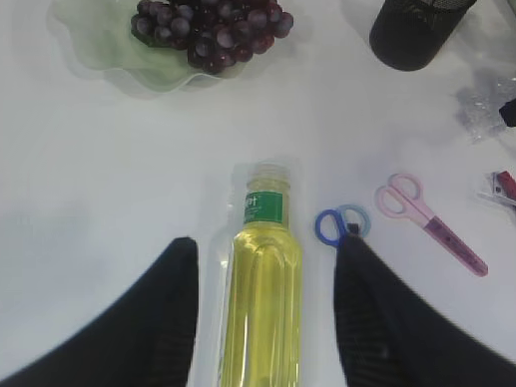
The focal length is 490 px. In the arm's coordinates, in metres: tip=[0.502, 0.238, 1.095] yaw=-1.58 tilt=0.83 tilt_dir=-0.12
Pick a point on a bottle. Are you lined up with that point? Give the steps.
Bottle: at (261, 342)
Where the gripper would land if lowered straight down: (217, 353)
Offset right in the picture: about 0.034 m
Offset up in the picture: about 0.007 m
Picture right, in the arm's axes = (cos(yaw), sin(yaw)) = (cos(-1.58), sin(-1.58)) = (-0.009, -1.000)
Picture up, in the arm's axes = (-sin(yaw), cos(yaw)) = (1.000, -0.009)
Move = offset right * picture right + offset up * picture up = 0.034 * (-0.009, -1.000) + 0.007 * (1.000, -0.009) = (0.007, -0.034) m
Goal = tip + move = (0.502, 0.238) + (0.007, -0.034) = (0.509, 0.204) m
Distance to move = sqrt(0.007^2 + (-0.034)^2) = 0.035 m
Lined up (within 0.02 m)? 0.035 >= 0.02, so no
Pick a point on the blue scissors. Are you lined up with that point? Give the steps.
Blue scissors: at (339, 214)
Where the gripper would land if lowered straight down: (217, 353)
Offset right in the picture: about 0.113 m
Offset up in the picture: about 0.124 m
Picture right, in the arm's axes = (cos(yaw), sin(yaw)) = (cos(-1.58), sin(-1.58)) = (-0.009, -1.000)
Picture up, in the arm's axes = (-sin(yaw), cos(yaw)) = (1.000, -0.009)
Move = offset right * picture right + offset up * picture up = 0.113 * (-0.009, -1.000) + 0.124 * (1.000, -0.009) = (0.123, -0.114) m
Goal = tip + move = (0.502, 0.238) + (0.123, -0.114) = (0.625, 0.124) m
Distance to move = sqrt(0.123^2 + (-0.114)^2) = 0.168 m
Lined up (within 0.02 m)? 0.168 >= 0.02, so no
